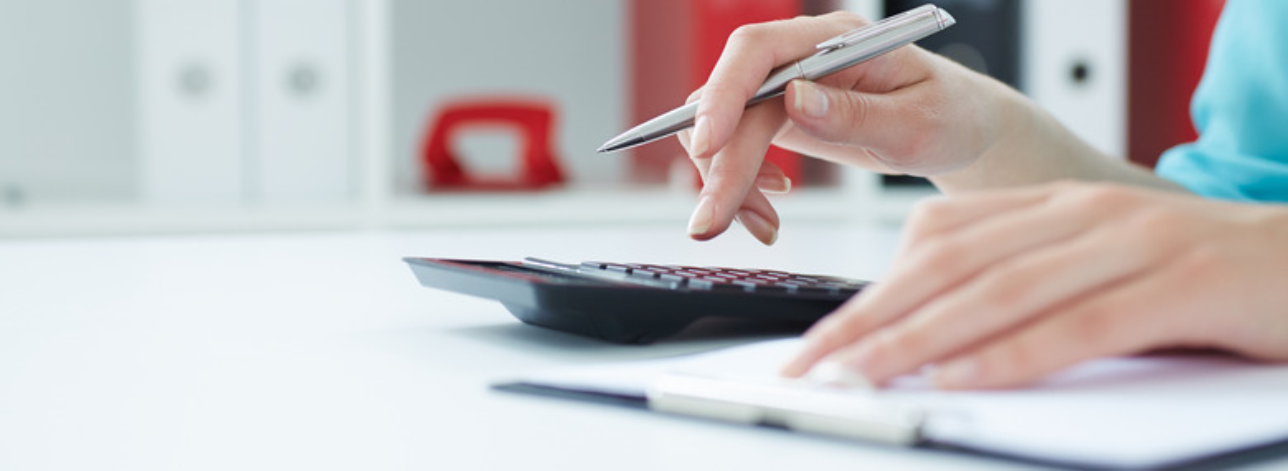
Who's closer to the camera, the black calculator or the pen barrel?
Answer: The black calculator
